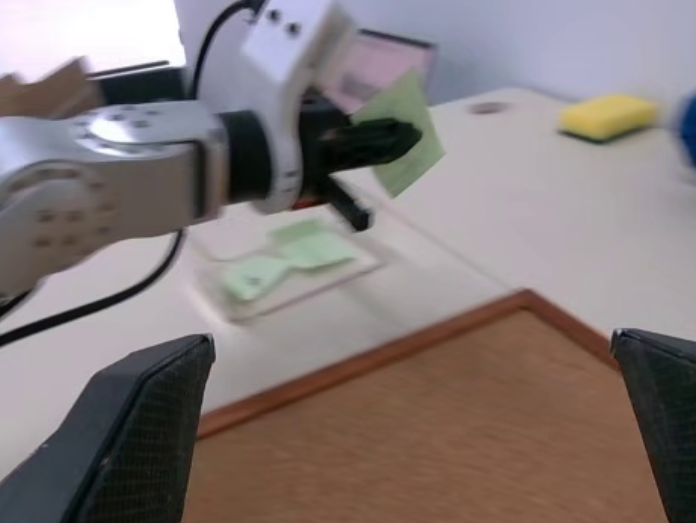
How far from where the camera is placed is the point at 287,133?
317 mm

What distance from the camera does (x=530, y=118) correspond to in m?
0.834

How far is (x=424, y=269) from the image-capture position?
0.512 m

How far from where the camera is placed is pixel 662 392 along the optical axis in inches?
3.40

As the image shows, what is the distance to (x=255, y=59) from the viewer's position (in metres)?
0.310

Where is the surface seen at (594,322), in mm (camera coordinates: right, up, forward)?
(177, -44, 420)

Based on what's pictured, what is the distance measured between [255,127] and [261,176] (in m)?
0.026

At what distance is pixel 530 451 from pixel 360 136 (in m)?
0.204

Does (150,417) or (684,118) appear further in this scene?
(684,118)

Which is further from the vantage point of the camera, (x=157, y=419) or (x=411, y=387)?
(x=411, y=387)

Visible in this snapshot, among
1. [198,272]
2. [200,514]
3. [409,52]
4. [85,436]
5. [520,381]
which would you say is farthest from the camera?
[409,52]

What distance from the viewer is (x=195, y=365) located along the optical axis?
3.69 inches

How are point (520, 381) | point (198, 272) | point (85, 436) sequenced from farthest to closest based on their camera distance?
point (198, 272), point (520, 381), point (85, 436)

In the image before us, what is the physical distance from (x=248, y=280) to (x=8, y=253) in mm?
269

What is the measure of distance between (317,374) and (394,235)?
228mm

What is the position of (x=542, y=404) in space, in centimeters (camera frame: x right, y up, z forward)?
(11.3, -8.3, 33.7)

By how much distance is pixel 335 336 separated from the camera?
437mm

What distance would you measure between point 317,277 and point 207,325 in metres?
0.106

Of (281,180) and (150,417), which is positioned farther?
(281,180)

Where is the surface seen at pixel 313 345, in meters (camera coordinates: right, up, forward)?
(-0.025, -0.061, 0.429)

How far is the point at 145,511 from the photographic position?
2.75 inches

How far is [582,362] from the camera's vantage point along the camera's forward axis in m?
0.367

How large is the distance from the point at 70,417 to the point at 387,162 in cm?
35.5
